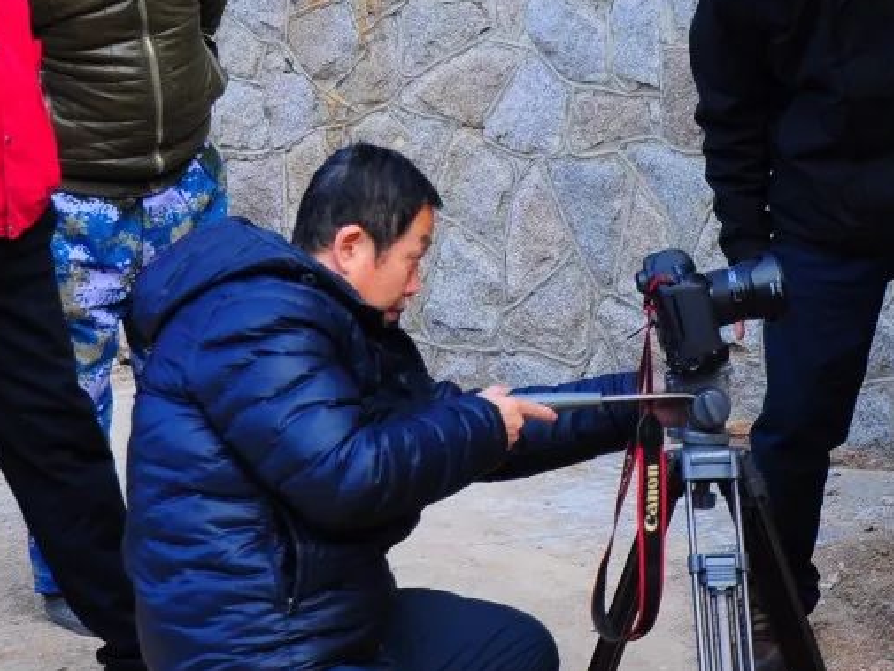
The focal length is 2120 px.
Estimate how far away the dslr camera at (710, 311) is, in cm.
276.6
